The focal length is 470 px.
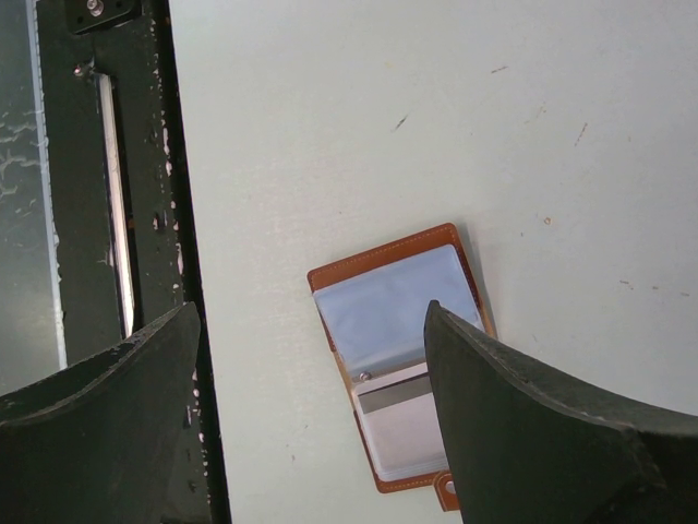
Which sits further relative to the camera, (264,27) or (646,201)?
(264,27)

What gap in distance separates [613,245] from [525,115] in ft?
0.321

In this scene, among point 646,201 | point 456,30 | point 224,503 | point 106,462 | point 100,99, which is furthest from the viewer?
point 100,99

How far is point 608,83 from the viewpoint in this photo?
30.2 cm

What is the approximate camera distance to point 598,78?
11.94 inches

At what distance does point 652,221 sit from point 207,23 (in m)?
0.347

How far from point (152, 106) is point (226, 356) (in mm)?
211

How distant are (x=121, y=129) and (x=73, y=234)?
0.319ft

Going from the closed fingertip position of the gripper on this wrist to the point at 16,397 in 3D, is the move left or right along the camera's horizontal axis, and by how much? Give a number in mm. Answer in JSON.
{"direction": "left", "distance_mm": 44}

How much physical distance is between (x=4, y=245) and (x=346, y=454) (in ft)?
1.142

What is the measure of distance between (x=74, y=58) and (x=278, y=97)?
0.196 metres

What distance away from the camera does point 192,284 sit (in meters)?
0.362

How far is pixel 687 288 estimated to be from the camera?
287 millimetres

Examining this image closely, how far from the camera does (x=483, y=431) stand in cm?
10.0

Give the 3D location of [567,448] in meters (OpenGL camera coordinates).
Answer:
(0.031, -0.026, -0.068)

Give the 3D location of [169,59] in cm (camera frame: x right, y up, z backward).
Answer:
(-15.0, 16.8, -37.9)

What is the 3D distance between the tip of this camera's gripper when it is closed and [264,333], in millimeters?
204

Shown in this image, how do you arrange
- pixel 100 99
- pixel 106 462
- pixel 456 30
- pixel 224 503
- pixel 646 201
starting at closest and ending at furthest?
pixel 106 462 → pixel 646 201 → pixel 456 30 → pixel 224 503 → pixel 100 99

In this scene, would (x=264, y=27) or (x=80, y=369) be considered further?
(x=264, y=27)

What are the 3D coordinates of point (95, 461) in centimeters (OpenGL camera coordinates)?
(-4.3, -3.3, -7.5)

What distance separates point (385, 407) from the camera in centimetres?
30.6

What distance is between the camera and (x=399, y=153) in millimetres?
328

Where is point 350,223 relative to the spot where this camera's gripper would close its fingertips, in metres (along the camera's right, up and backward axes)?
(0.013, 0.044, -0.184)

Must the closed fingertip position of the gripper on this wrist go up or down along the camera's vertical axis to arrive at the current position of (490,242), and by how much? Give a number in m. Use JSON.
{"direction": "up", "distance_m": 0.029}

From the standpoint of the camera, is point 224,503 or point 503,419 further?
point 224,503

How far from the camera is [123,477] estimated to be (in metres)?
0.087

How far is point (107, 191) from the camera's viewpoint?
1.232 feet
